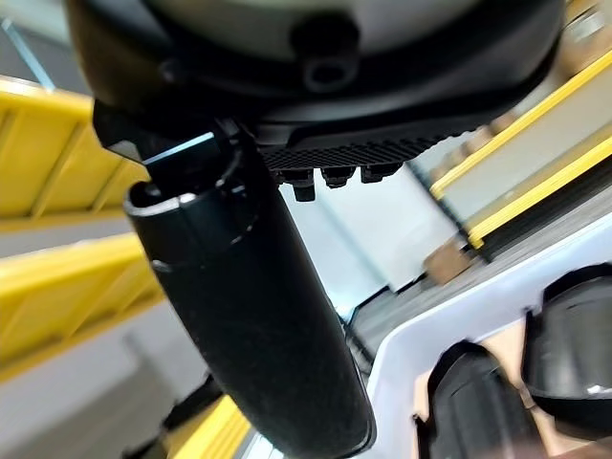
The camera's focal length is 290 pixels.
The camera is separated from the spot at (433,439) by 38.6cm.
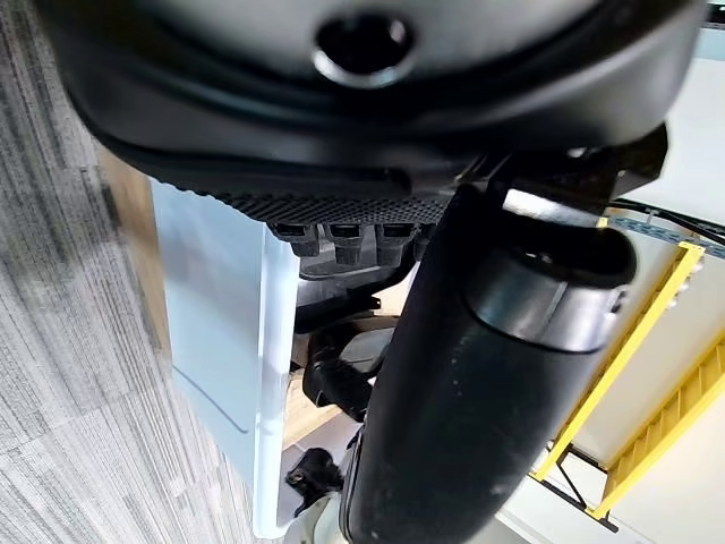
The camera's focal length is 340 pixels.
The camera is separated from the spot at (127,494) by 80.1cm.
